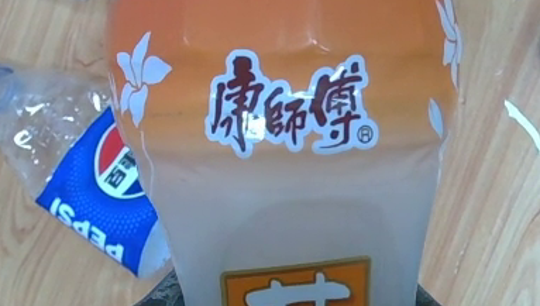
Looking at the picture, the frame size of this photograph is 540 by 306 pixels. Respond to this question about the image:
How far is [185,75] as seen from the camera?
7.8 cm

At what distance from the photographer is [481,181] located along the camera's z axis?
31.3 cm

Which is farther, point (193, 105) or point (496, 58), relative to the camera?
point (496, 58)

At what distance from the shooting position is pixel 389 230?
84 mm

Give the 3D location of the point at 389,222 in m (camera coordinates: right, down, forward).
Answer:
(0.017, 0.010, 0.083)

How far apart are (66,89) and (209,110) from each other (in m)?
0.310

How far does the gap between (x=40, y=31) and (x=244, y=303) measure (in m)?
0.353

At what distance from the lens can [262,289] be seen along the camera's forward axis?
86 mm

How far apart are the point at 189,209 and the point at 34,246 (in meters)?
0.333

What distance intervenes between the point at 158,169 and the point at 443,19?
4.5cm

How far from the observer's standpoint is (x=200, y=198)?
81 millimetres

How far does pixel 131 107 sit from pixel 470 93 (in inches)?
10.52

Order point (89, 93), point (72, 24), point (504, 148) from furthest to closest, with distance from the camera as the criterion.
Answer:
point (72, 24), point (89, 93), point (504, 148)

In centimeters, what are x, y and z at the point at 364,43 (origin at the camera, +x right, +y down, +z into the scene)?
(1.2, -1.4, 7.7)

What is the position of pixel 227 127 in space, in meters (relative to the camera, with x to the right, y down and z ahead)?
(-0.005, -0.003, 0.077)

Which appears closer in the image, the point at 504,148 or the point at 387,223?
the point at 387,223

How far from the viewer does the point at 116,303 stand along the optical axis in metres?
0.364

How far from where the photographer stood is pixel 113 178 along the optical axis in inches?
12.81

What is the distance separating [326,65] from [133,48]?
0.089 ft

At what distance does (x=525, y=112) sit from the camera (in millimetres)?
311

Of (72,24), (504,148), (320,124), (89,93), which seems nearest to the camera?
(320,124)

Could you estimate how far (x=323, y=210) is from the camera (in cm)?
8.1

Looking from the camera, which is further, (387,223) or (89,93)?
(89,93)
